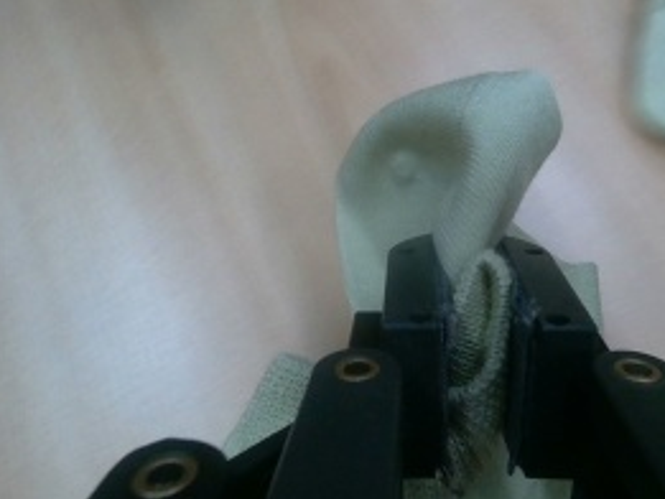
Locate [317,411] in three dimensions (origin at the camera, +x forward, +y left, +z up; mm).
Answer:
(64, 2, -19)

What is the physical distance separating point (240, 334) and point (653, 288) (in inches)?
4.66

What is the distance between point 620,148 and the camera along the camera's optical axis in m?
0.167

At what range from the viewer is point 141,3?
0.654 feet

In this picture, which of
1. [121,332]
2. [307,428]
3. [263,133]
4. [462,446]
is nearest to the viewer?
[307,428]

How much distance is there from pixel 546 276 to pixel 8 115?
17.2 cm

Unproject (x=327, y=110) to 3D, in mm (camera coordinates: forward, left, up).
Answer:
(179, 1, 44)

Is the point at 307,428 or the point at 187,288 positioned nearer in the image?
the point at 307,428

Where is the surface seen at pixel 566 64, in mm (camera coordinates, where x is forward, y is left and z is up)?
(180, -80, 63)

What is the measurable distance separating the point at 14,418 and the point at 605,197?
174 mm

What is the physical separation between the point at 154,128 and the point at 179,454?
0.449 ft

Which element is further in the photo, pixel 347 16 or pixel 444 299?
pixel 347 16

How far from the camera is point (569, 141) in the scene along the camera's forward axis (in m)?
0.169

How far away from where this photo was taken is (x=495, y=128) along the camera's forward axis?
95 millimetres

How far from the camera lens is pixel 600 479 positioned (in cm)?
6.6

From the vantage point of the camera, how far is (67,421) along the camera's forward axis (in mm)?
149

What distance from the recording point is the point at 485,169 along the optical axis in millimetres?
93

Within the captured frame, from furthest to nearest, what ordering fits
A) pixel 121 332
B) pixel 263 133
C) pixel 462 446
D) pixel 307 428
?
pixel 263 133
pixel 121 332
pixel 462 446
pixel 307 428

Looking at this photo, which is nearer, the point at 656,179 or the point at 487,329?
the point at 487,329

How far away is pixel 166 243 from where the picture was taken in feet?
0.545

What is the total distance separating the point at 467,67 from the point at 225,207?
0.092m

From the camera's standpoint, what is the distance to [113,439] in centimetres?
14.7
